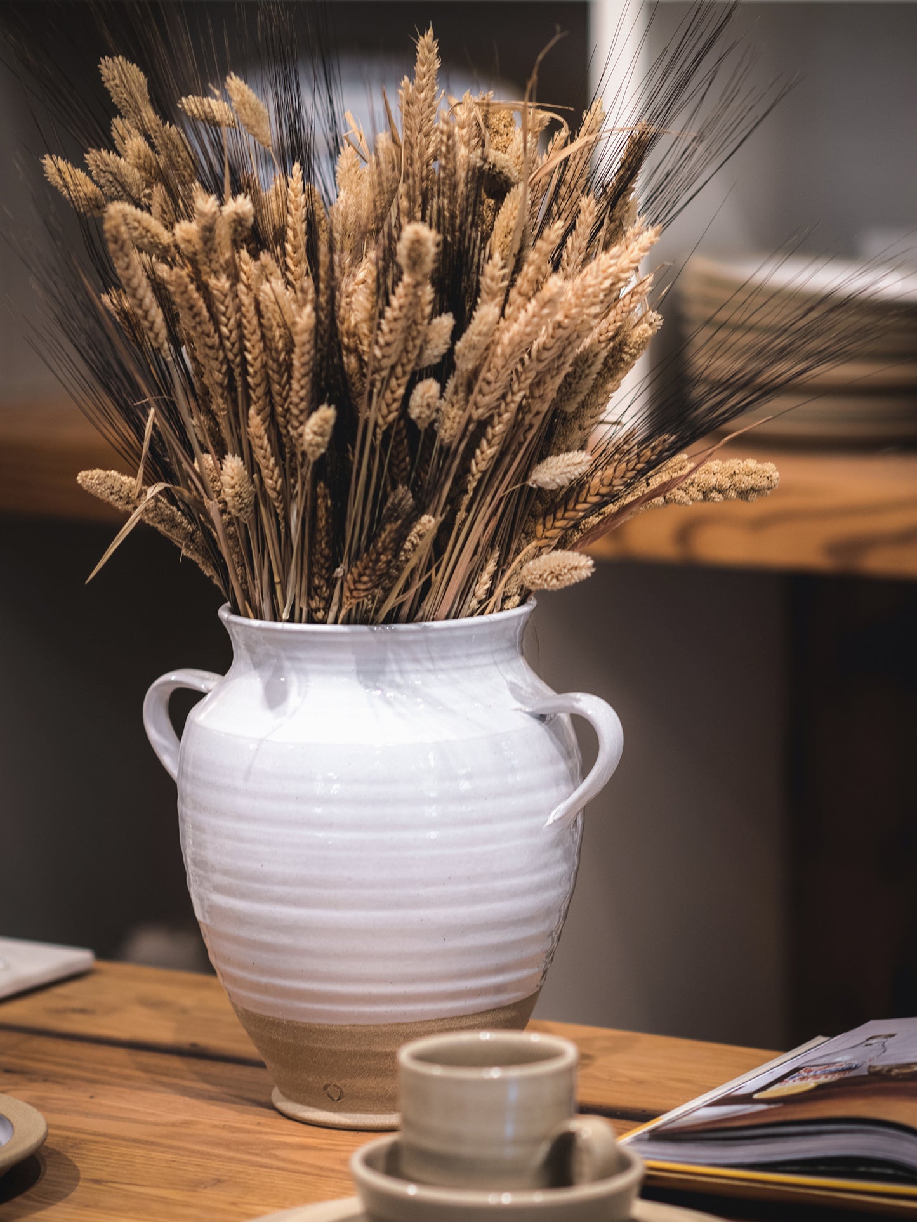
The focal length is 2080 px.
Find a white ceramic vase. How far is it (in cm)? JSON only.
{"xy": [378, 839], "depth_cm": 103.1}
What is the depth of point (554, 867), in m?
1.083
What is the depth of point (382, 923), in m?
1.039
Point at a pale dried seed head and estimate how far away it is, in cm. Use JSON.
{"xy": [134, 280], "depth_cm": 98.7}
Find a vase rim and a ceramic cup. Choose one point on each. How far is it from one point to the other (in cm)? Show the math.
Vase rim: pixel (377, 627), depth ≈ 105.0 cm
Ceramic cup: pixel (497, 1115), depth ≈ 79.4 cm
Offset across the image ≈ 19.3 cm
Depth offset = 105.0 − 79.4 = 25.6 cm
Total distance = √(offset across the image² + depth offset²) = √(19.3² + 25.6²) = 32.1 cm
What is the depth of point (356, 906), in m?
1.037
